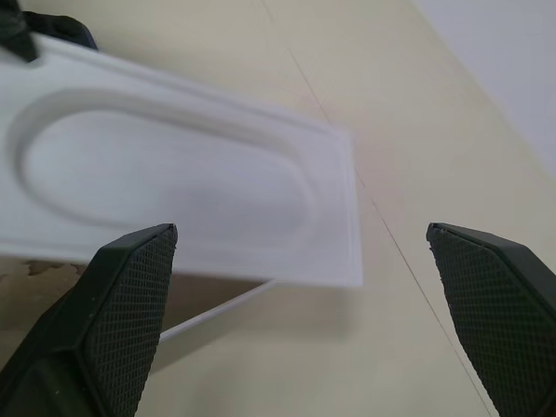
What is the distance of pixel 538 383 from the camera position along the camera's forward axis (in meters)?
0.062

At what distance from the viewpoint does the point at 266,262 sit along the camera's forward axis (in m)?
0.184

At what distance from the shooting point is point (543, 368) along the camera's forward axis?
61 millimetres

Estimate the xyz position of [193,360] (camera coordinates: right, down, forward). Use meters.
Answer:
(-0.035, 0.063, 0.151)

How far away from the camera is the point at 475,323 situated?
0.079 m

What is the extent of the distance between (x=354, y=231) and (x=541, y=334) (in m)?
0.170

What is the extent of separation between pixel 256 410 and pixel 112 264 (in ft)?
0.380

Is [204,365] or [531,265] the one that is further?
[204,365]

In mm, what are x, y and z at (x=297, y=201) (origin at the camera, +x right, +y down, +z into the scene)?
(11, -4, 217)

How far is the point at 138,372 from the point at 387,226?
8.35 inches

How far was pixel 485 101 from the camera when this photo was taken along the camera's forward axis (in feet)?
1.671

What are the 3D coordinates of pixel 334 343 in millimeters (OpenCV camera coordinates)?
(29, 70, 190)

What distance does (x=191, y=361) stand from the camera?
0.150m

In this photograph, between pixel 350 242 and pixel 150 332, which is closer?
pixel 150 332

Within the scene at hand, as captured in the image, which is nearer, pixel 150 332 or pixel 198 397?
pixel 150 332

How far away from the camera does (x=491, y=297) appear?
74mm

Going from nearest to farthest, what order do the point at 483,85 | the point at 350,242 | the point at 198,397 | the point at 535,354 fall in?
the point at 535,354 → the point at 198,397 → the point at 350,242 → the point at 483,85

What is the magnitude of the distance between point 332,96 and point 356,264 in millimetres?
186

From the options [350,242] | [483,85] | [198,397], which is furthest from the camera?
[483,85]

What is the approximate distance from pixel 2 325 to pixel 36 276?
0.021 metres

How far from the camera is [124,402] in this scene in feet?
0.217

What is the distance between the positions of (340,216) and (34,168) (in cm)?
16.4

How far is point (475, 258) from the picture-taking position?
0.080 m
